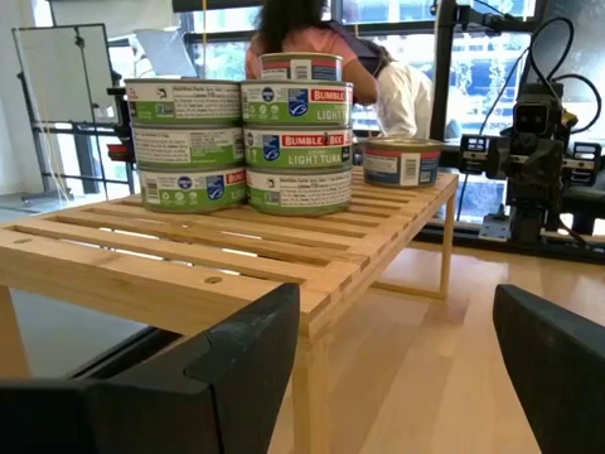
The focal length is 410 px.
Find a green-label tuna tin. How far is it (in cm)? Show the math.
Position in the image: (280, 102)
Edges: (242, 102), (350, 104)
Apparent span = √((350 - 242)² + (104 - 102)²) = 108 px
True span ≈ 7.8 cm
Depth = focal length · true span / apparent span = 410 · 7.8 / 108 = 29.6 cm
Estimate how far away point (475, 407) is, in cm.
34.1
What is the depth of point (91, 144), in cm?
348.1
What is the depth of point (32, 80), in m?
3.151
